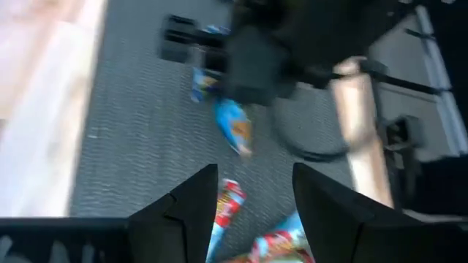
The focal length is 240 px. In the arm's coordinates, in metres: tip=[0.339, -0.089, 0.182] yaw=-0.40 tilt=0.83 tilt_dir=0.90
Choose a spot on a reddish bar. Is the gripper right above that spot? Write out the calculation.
Reddish bar: pixel (228, 204)
Spot straight below the gripper: (200, 218)
Offset right in the picture: about 0.026 m
Offset up in the picture: about 0.012 m
Picture right, in the arm's axes = (cos(yaw), sin(yaw)) = (cos(-0.40), sin(-0.40)) = (0.921, -0.389)
Picture up, in the arm's axes = (-sin(yaw), cos(yaw)) = (0.389, 0.921)
Move = offset right * picture right + offset up * picture up = 0.026 * (0.921, -0.389) + 0.012 * (0.389, 0.921) = (0.029, 0.001) m
New position = tip + move = (0.339, -0.089) + (0.029, 0.001) = (0.368, -0.088) m
Distance to move = sqrt(0.029^2 + 0.001^2) = 0.029 m
Lined up (within 0.02 m)? 0.029 >= 0.02, so no
